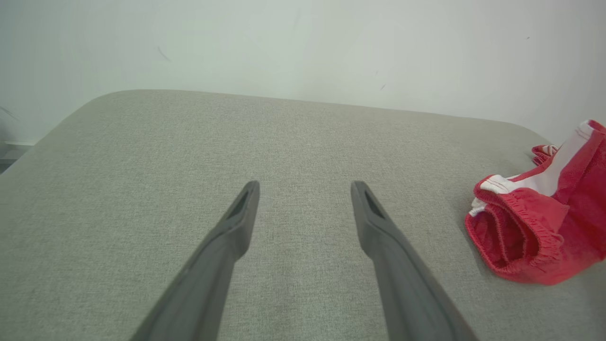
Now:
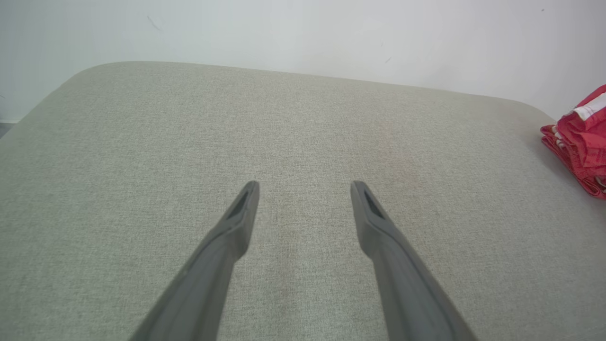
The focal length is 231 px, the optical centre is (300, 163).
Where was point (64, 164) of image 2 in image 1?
[76, 185]
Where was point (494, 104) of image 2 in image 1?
[486, 126]
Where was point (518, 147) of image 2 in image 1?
[509, 167]
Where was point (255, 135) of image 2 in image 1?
[255, 158]
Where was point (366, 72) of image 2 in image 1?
[363, 97]
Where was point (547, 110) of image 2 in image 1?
[542, 130]
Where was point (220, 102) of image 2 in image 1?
[223, 128]
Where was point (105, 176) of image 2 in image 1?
[114, 197]
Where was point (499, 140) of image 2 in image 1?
[490, 162]
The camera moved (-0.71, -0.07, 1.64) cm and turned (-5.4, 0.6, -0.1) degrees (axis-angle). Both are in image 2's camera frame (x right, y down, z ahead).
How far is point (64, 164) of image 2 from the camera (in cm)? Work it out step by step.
Match in image 1: (76, 185)
Lens distortion: too large to triangulate
Estimated depth ≈ 22.1 cm
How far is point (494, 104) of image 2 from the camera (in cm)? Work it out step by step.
Match in image 1: (486, 126)
Lens distortion: too large to triangulate
Estimated depth ≈ 50.0 cm
